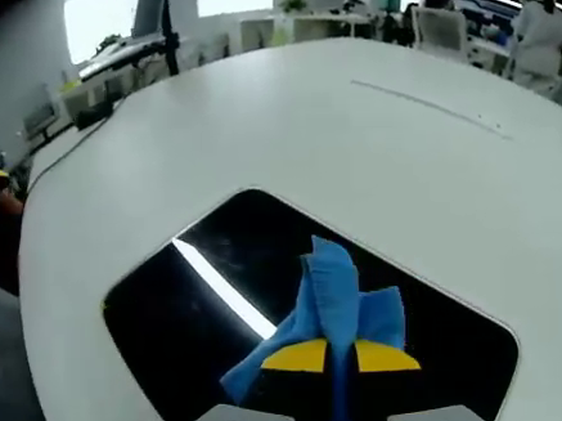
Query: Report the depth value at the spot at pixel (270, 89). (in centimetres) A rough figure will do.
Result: Around 43 centimetres.
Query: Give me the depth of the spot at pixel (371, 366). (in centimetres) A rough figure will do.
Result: Its depth is about 8 centimetres.
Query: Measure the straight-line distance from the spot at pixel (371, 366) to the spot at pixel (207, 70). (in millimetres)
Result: Roughly 723 millimetres in a straight line.
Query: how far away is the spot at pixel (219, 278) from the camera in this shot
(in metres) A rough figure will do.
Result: About 0.16 metres from the camera.
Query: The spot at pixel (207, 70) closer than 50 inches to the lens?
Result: yep
